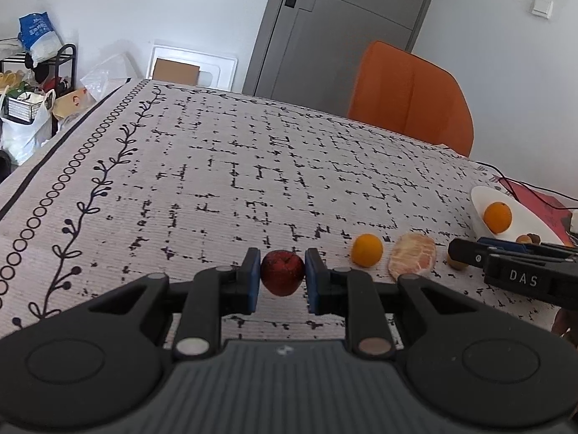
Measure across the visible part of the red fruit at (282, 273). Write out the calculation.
Actual size ≈ 2.1 cm
Edge pixels: (282, 250), (282, 296)
Size in the image = 296 − 250 = 46 px
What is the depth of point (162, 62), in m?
1.444
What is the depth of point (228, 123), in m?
0.362
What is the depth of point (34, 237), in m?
0.146
